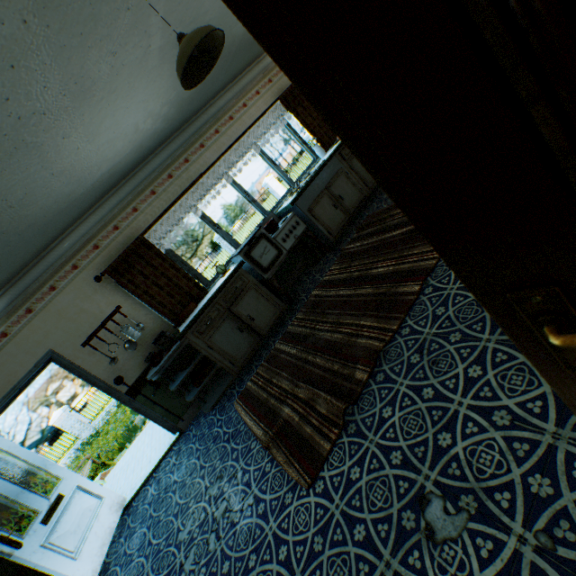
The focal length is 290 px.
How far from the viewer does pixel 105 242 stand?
437 centimetres

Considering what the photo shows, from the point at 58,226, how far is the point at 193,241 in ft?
235

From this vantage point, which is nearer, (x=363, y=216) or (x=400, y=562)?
(x=400, y=562)

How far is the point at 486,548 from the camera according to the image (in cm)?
119

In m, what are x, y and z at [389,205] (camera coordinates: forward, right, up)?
(4.48, 1.57, 1.28)

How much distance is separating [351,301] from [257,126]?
4059 millimetres

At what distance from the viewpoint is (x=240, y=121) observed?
5.33m

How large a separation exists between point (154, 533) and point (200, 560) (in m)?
1.25

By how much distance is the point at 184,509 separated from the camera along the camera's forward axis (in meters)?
3.11

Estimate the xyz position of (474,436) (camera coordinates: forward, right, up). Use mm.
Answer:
(1492, 968, -767)

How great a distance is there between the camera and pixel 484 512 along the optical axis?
1.26m

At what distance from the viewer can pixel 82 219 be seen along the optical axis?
4.16 metres

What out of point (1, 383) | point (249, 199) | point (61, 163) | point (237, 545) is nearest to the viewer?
point (237, 545)

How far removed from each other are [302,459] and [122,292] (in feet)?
12.0

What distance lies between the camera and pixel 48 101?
220 centimetres

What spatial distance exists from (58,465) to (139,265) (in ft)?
10.0

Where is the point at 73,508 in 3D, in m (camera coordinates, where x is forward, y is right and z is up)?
(3.79, -2.83, -2.90)

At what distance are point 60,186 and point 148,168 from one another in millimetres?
1668

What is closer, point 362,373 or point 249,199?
point 362,373

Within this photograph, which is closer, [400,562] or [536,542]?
[536,542]

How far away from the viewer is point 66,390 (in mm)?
56906

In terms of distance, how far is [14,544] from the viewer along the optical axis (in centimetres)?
314

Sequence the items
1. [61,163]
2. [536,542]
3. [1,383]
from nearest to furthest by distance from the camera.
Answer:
[536,542], [61,163], [1,383]
